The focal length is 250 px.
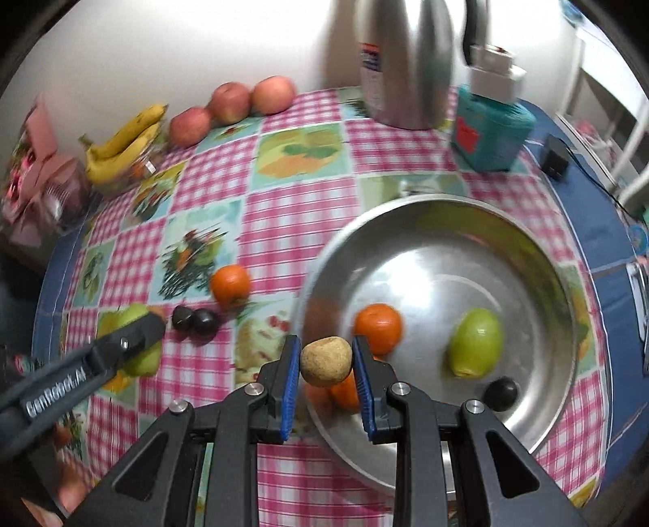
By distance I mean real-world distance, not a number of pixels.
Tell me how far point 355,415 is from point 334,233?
0.515ft

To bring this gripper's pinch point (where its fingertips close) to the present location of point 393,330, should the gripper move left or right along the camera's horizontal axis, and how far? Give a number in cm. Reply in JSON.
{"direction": "right", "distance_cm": 4.5}

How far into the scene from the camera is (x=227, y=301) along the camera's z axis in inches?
7.62

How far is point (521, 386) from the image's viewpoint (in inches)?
5.62

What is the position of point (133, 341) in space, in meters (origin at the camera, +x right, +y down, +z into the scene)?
(-0.102, 0.033, 0.102)

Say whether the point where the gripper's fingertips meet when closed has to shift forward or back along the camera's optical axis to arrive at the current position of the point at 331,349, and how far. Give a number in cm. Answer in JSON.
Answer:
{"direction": "back", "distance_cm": 2.2}

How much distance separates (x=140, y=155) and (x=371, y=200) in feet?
1.28

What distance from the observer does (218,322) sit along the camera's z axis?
0.20 meters

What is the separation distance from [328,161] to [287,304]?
0.17 metres

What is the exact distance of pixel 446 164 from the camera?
0.793 ft

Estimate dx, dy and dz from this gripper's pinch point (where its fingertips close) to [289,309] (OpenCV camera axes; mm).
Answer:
(-29, -11, 77)

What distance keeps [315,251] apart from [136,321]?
0.517 feet

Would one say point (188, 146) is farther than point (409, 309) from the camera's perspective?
Yes

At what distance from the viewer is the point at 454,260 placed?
19.8cm

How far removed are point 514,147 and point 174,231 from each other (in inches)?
16.53

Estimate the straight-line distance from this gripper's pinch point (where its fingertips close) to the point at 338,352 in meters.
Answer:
0.02

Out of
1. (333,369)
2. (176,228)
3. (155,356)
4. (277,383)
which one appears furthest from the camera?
(176,228)

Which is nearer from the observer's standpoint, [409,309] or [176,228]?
[409,309]

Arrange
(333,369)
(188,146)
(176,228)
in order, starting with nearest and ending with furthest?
(333,369) < (176,228) < (188,146)

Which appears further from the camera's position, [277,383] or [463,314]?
[463,314]

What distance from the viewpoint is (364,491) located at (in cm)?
13.5

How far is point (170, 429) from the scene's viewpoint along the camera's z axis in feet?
0.17

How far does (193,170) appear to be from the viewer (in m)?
0.31

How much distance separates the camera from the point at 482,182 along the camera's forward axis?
0.23 m

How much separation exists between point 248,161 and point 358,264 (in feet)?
0.70

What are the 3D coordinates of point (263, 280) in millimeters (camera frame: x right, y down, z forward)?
(-55, 2, 221)

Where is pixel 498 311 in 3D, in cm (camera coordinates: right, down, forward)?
(15.0, 2.8, 17.3)
